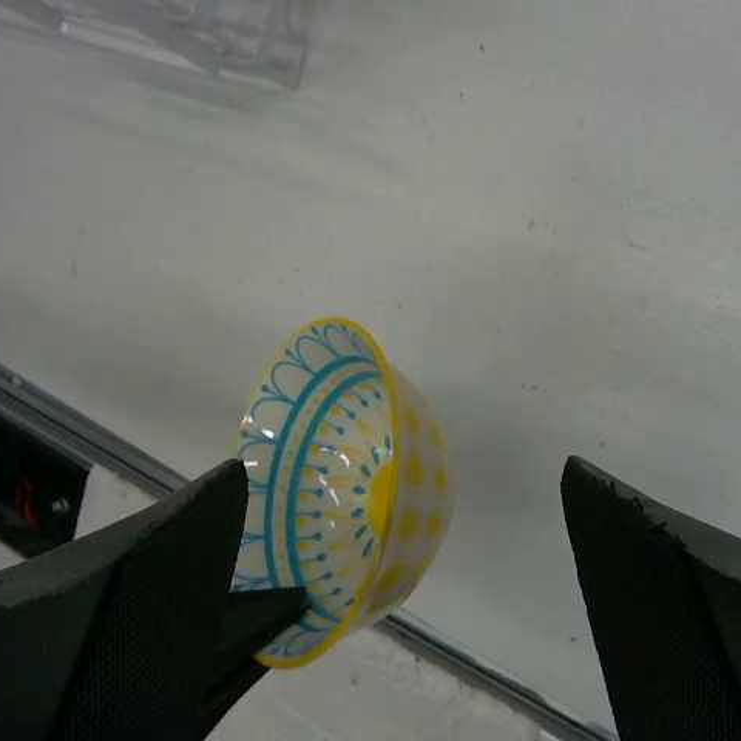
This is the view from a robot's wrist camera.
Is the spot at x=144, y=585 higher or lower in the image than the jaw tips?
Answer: lower
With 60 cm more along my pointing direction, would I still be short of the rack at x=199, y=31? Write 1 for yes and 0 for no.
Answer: 0
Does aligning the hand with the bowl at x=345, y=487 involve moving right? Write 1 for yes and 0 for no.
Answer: 0
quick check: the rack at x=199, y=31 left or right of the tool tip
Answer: left
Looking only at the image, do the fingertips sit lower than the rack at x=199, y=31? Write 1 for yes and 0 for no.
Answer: 1
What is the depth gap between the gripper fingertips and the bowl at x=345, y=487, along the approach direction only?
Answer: about 4.6 cm
